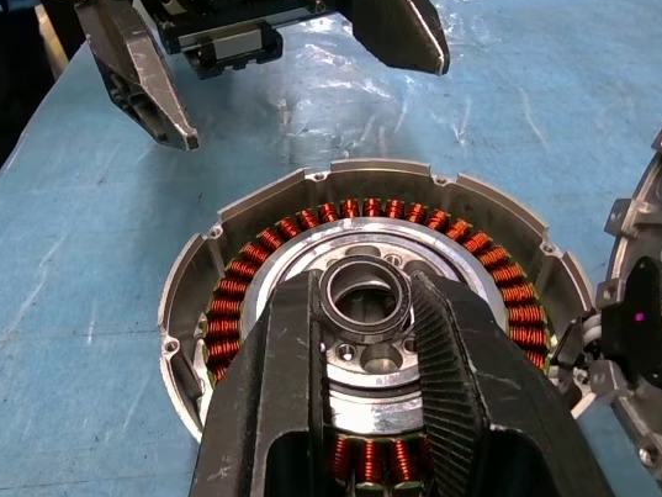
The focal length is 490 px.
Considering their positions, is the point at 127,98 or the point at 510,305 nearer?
the point at 510,305

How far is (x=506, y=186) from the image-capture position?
0.637 feet

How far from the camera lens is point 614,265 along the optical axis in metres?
0.10

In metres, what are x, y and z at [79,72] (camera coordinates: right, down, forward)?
(-0.150, -0.105, 0.280)

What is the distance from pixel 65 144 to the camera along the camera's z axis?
8.82 inches

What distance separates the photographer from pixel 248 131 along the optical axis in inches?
8.79

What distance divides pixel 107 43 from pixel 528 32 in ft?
0.84

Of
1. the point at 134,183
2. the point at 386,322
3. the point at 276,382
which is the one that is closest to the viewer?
the point at 276,382

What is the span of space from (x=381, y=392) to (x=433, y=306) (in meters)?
0.02

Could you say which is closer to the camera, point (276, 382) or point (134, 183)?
point (276, 382)

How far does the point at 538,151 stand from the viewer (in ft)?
0.69

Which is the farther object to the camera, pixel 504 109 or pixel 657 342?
pixel 504 109

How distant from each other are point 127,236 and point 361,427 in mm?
126

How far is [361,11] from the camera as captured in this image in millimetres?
171

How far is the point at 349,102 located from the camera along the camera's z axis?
23.9 cm

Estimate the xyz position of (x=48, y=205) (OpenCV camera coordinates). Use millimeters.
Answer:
(-115, -18, 192)

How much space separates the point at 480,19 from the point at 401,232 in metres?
0.25

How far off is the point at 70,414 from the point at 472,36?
0.29m

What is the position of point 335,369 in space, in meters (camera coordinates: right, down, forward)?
(0.001, 0.024, 0.095)

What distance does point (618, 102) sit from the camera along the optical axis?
23.8 centimetres

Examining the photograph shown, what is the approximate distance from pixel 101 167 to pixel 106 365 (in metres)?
0.11

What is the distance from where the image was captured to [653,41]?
0.28 metres

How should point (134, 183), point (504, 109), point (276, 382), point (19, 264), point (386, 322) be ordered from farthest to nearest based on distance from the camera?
point (504, 109)
point (134, 183)
point (19, 264)
point (386, 322)
point (276, 382)
